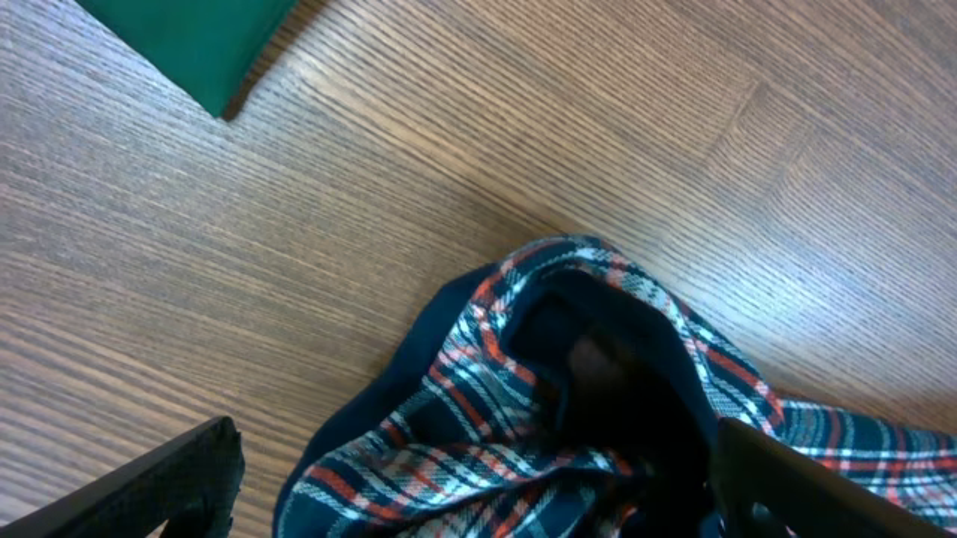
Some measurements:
[request] Gripper frame: the green garment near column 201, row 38's up/down offset from the tool axis in inches?
[reply] 2.8in up
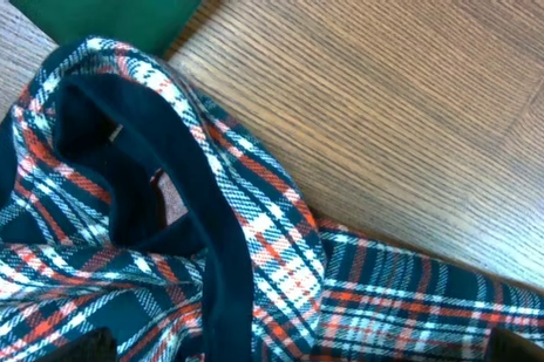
[request] Gripper frame: the green garment near column 143, row 22's up/down offset from the tool axis in inches?
[reply] 2.9in up
